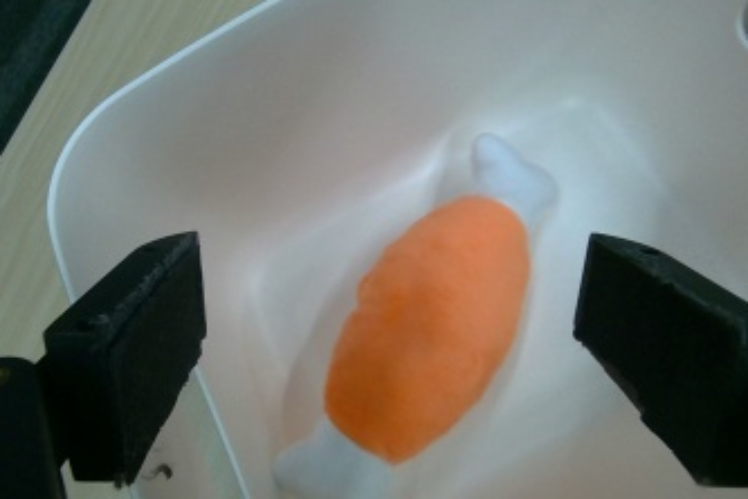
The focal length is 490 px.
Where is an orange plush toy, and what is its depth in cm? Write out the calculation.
Pixel: (430, 331)
Endpoints: (357, 293), (492, 374)
Size in the image = √((492 - 357)² + (374 - 293)²) = 157 px
Real size ≈ 7.0 cm
Distance = focal length × real size / size in the image = 490 × 7.0 / 157 = 21.8 cm
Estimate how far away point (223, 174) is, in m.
0.21
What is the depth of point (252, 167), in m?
0.22
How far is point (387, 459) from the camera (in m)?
0.21
